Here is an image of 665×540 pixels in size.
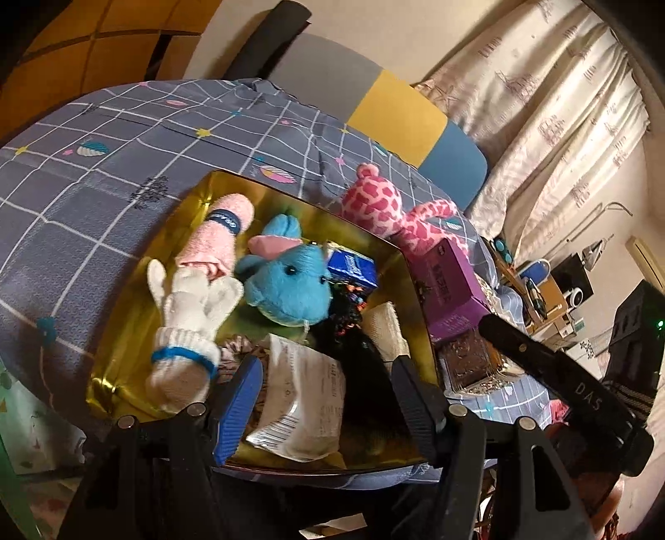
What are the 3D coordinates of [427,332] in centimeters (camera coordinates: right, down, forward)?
(11.1, 4.6, 26.5)

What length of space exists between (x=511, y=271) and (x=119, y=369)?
1.68 meters

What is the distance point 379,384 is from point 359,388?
0.02 m

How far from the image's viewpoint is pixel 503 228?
4.021 feet

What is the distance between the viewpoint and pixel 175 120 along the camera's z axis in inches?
13.87

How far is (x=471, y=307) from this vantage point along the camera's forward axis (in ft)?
0.80

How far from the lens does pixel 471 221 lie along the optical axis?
1.20m

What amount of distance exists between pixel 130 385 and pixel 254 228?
0.727 feet

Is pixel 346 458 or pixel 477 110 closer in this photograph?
pixel 346 458

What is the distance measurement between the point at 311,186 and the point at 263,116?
1.073ft

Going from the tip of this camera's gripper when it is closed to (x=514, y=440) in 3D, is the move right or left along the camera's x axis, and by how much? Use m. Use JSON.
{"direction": "right", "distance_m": 0.062}

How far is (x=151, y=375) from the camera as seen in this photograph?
0.369 feet

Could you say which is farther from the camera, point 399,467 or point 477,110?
point 477,110

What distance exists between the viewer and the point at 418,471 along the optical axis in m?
0.24

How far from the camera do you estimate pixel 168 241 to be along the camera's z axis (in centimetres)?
19.2

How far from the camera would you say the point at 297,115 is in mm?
672

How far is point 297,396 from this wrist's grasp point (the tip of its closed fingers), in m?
0.05

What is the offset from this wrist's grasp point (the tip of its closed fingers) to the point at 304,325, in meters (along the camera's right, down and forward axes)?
(-0.019, -0.005, 0.082)

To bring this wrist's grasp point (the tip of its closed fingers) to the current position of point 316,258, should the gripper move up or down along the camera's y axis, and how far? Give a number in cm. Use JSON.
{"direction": "up", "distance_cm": 6.1}

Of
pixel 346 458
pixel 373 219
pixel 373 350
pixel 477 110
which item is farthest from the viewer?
pixel 477 110

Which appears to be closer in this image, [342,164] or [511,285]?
[342,164]

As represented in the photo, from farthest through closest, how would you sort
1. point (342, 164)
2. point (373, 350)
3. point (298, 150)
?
point (342, 164), point (298, 150), point (373, 350)

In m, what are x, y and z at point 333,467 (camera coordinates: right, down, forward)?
(0.005, 0.137, 0.163)

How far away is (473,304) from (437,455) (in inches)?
8.61

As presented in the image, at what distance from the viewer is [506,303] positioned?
691 millimetres

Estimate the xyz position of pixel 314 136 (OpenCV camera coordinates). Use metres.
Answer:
(-0.033, -0.413, 0.600)

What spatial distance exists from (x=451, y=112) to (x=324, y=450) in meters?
1.44
